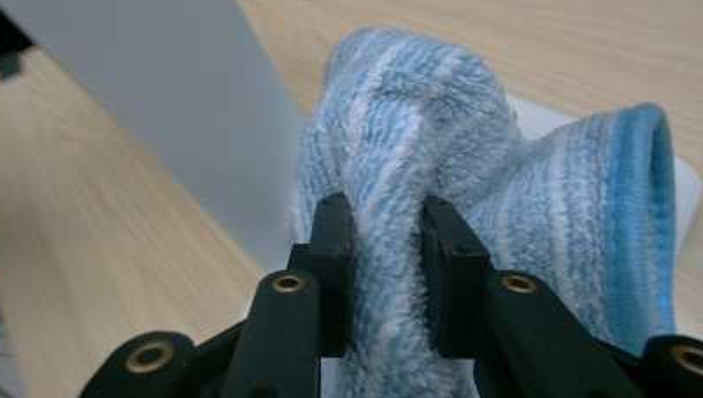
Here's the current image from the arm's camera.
[request] need distance point column 65, row 200 to the cloth located at column 467, row 163
[reply] 24.3 cm
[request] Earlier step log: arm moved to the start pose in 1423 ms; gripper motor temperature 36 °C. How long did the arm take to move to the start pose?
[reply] 1423 ms
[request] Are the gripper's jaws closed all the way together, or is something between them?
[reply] They are not fully closed, as something soft is between them.
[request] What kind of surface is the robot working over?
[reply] A light wood-grain surface
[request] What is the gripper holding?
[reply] It is holding a fluffy blue and white striped cloth.
